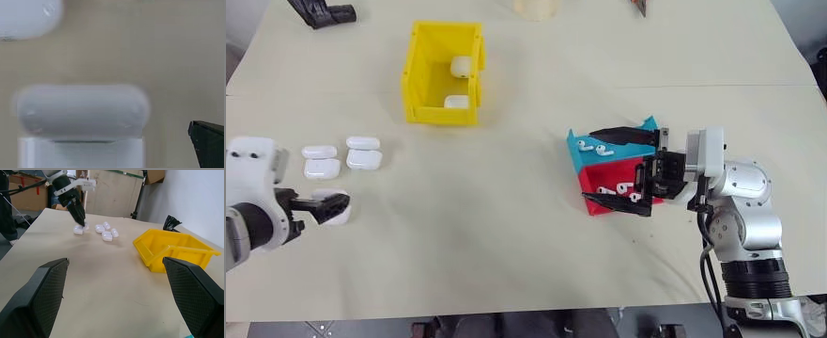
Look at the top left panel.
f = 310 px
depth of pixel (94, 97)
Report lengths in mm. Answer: Roughly 105 mm
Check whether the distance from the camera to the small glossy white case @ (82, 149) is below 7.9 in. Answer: Yes
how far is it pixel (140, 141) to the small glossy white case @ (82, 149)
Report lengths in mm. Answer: Roughly 22 mm
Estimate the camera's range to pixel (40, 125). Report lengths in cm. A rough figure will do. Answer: Roughly 10 cm
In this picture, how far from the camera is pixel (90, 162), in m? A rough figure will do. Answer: Roughly 0.11 m
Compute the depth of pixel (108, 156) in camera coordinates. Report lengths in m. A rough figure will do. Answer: Roughly 0.11 m
